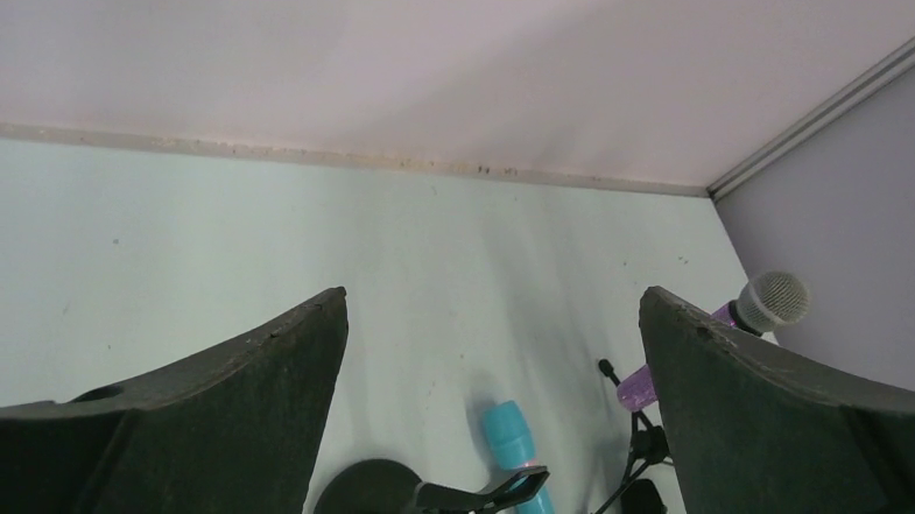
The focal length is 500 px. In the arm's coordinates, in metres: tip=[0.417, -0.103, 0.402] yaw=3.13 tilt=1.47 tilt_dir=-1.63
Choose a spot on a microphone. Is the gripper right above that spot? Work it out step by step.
Microphone: at (771, 307)
Spot straight below the gripper: (308, 480)
Error right in the image ≈ 0.312 m
Error up in the image ≈ 0.117 m
Image right, in the arm's axes = (cos(yaw), sin(yaw)) = (cos(3.13), sin(3.13)) = (-1.000, 0.012)
Image up, in the arm's axes = (-sin(yaw), cos(yaw)) = (-0.012, -1.000)
Move = error right · image right + error up · image up = 0.312 · (-1.000, 0.012) + 0.117 · (-0.012, -1.000) = (-0.313, -0.113) m
Target = tip + move = (0.417, -0.103) + (-0.313, -0.113) = (0.104, -0.216) m
Length of the move = √((-0.313)² + (-0.113)²) = 0.333 m
Lined up (within 0.02 m)? 0.333 ≥ 0.02, so no
